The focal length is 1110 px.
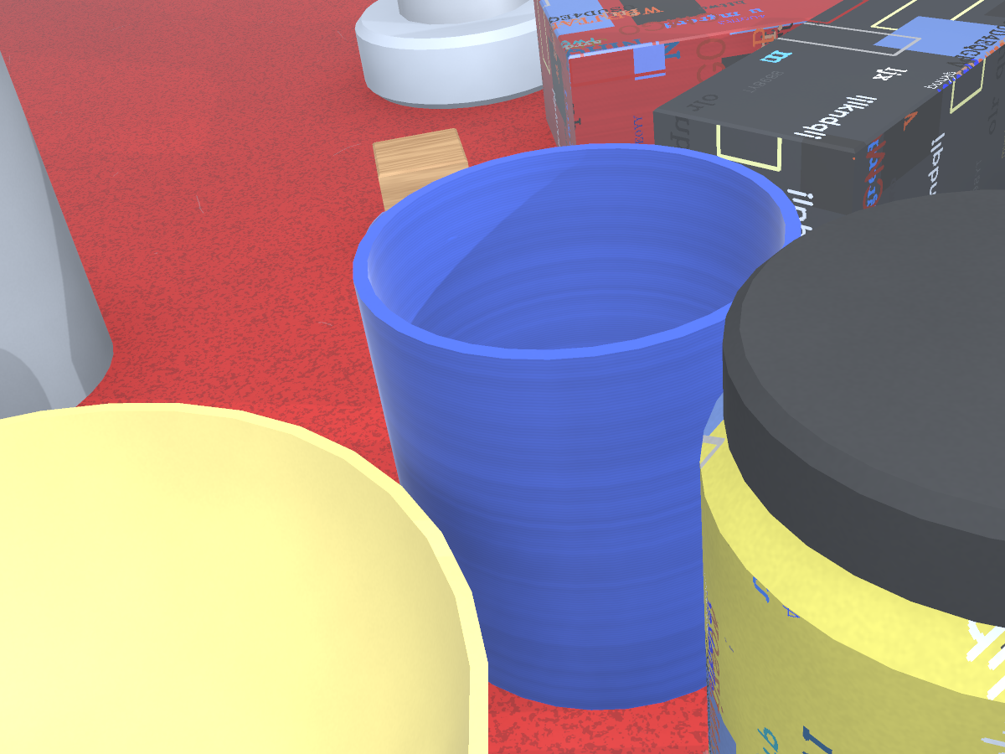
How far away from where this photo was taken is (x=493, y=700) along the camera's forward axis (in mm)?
246

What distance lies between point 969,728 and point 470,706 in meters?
0.083

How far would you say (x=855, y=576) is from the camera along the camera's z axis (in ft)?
0.384

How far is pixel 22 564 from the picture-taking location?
261 mm

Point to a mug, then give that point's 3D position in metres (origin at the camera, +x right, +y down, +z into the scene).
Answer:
(568, 431), at (0.012, 0.010, 0.197)

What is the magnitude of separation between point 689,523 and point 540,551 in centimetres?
2.9

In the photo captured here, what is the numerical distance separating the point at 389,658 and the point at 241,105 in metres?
0.433

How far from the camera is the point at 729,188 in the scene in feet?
0.800

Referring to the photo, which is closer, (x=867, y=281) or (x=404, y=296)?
(x=867, y=281)

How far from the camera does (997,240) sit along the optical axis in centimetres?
14.0

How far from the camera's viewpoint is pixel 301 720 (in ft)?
0.760

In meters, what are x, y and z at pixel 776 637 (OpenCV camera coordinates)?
(0.031, 0.029, 0.126)

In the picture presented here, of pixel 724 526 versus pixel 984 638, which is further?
pixel 724 526

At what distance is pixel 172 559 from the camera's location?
258 mm

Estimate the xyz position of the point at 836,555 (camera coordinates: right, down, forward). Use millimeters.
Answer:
(34, 18, 115)

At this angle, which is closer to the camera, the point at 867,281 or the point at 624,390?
the point at 867,281

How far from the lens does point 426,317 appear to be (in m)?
0.261

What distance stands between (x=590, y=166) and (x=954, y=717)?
6.82 inches
